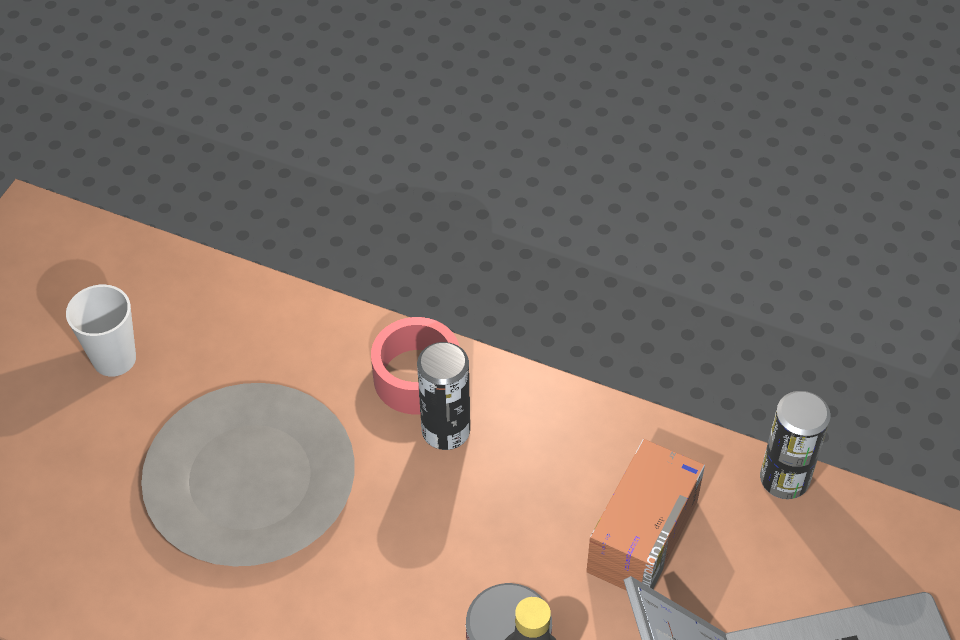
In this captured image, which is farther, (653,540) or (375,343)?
(375,343)

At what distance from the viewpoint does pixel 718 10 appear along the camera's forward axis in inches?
134.79

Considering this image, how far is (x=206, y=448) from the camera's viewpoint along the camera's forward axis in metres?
1.73

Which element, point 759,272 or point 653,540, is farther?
point 759,272

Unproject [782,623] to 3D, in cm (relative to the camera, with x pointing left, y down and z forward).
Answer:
(-30.0, 30.1, 159.2)

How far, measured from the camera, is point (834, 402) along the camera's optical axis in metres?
2.83

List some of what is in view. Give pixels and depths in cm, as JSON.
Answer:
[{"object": "box", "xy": [645, 516], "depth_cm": 159.2}]

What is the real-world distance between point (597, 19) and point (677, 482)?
196.7 centimetres

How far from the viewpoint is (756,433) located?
2.79 m

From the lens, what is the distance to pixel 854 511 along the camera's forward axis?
1.68 metres

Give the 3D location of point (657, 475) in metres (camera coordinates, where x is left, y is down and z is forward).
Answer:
(-0.179, 0.157, 1.620)

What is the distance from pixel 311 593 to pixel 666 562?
36.4 centimetres

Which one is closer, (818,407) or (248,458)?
(818,407)

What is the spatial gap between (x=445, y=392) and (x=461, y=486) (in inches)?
4.89

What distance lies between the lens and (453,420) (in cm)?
167.9

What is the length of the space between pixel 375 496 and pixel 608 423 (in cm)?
26.6

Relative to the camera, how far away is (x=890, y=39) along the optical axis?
3.37m

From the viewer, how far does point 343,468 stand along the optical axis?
170.0 centimetres
